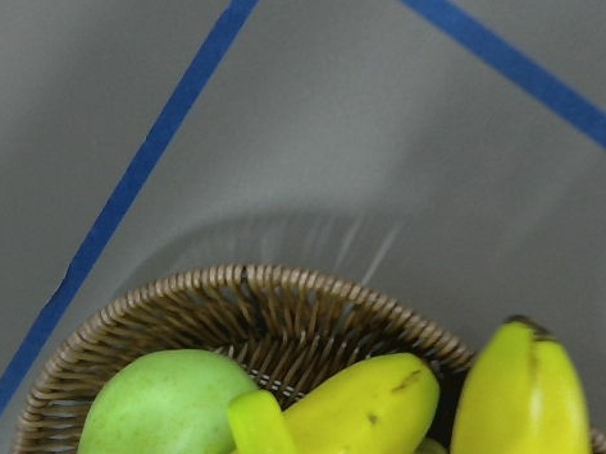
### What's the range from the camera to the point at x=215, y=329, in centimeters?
roughly 25.0 cm

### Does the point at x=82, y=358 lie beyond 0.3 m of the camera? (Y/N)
N

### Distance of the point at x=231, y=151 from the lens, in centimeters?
roughly 25.2 cm

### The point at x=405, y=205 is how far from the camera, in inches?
roughly 9.7 in

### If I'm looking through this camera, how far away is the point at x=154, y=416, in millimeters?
roughly 208 mm

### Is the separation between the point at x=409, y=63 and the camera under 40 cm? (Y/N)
Y

